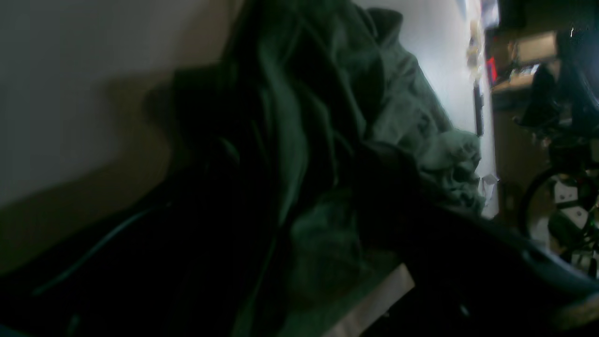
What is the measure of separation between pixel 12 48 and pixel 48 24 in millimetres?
11

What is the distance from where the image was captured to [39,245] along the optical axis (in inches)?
2.68

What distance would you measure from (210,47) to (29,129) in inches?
2.49

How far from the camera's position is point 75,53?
7.2 centimetres

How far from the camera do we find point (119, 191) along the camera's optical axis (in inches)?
3.21

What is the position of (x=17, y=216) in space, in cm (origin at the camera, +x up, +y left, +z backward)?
(-1.2, 7.5, -6.5)

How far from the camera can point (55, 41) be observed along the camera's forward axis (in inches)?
2.70

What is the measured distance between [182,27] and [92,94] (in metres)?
0.04

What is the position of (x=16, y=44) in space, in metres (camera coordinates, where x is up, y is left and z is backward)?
(0.033, 0.074, -0.063)

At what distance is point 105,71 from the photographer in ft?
0.25

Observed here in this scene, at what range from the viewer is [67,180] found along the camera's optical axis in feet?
0.24

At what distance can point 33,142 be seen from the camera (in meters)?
0.07

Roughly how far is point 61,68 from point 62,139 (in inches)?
0.78

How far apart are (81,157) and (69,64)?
26 millimetres

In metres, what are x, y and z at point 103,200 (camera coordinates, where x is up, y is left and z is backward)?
(-0.009, 0.063, -0.079)

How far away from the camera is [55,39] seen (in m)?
0.07

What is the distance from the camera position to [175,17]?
0.09 metres
